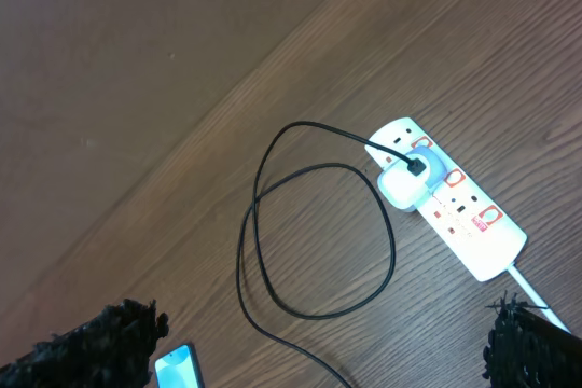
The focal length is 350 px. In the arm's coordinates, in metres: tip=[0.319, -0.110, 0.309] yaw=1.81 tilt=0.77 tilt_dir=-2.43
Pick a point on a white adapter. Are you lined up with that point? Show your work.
White adapter: at (484, 237)
Spot straight below the gripper: (446, 290)
Error right in the image ≈ 0.043 m
Error up in the image ≈ 0.052 m
Image right, in the arm's axes = (cos(yaw), sin(yaw)) = (cos(1.81), sin(1.81)) = (-0.237, 0.972)
Image up, in the arm's axes = (-sin(yaw), cos(yaw)) = (-0.972, -0.237)
Move = error right × image right + error up × image up = 0.043 × (-0.237, 0.972) + 0.052 × (-0.972, -0.237) = (-0.061, 0.029) m
Goal = tip + move = (0.319, -0.110) + (-0.061, 0.029) = (0.258, -0.081) m
Length of the move = √((-0.061)² + 0.029²) = 0.068 m
Lined up (within 0.02 m)? 0.068 ≥ 0.02, so no
